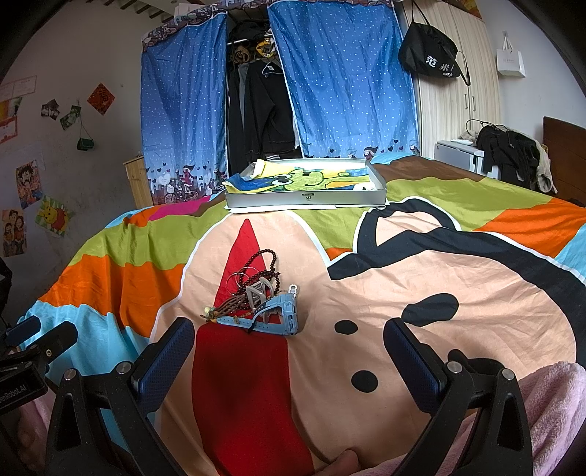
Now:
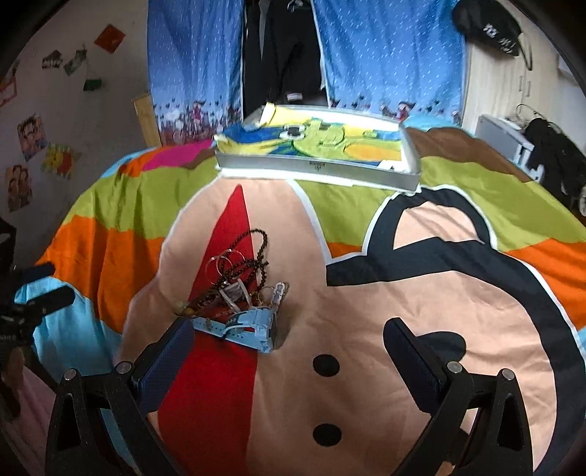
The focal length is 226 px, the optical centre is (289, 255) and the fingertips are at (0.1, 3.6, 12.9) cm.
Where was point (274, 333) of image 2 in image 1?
[295, 320]
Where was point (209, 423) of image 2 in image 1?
[250, 397]
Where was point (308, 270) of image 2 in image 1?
[313, 273]
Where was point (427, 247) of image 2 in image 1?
[403, 239]
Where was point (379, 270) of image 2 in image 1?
[369, 261]
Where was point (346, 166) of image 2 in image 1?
[330, 192]
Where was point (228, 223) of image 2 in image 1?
[241, 248]
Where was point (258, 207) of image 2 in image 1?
[264, 233]
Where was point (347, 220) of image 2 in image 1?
[337, 232]
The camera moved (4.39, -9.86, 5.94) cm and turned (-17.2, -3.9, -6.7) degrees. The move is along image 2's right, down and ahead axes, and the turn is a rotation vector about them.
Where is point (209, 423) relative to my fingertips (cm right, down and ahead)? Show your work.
In image 1: (250, 397)
Lens distortion: too large to triangulate
Depth by eye ≈ 17.5 cm
Right of the camera ≈ -8.3 cm
Down from the camera ≈ 17.5 cm
Offset = (right, down, depth) − fingertips = (-8.3, 17.5, 17.5) − (0.1, 3.6, 12.9) = (-8.4, 13.9, 4.6) cm
Is that point where the fingertips would close? no
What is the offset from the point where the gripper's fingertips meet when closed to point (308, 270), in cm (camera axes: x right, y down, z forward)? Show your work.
In image 1: (313, 273)
Lens distortion: small
With the camera's turn undone = (313, 273) rotated by (17.2, 3.9, 6.7) degrees = (331, 208)
Shift in y = 208 − 270 = -62 px
Pixels from centre = 208 − 255 = -47 px
Depth = (focal length × move down − pixels from centre × move ahead) / shift = (226 × (-9.86) − (-47) × 5.94) / (-62) = (-2228.36 − (-279.18)) / (-62) = -1949.18 / (-62) = 31.4 cm
Right of the camera = (x − centre x) × depth / focal length = (308 − 289) × 31.4 / 226 = 2.6 cm
Down from the camera = (y − centre y) × depth / focal length = (270 − 255) × 31.4 / 226 = 2.1 cm
Offset = (right, down, depth) − fingertips = (2.6, 2.1, 31.4) − (0.1, 3.6, 12.9) = (2.5, -1.5, 18.5) cm
Is that point where the fingertips would close? no
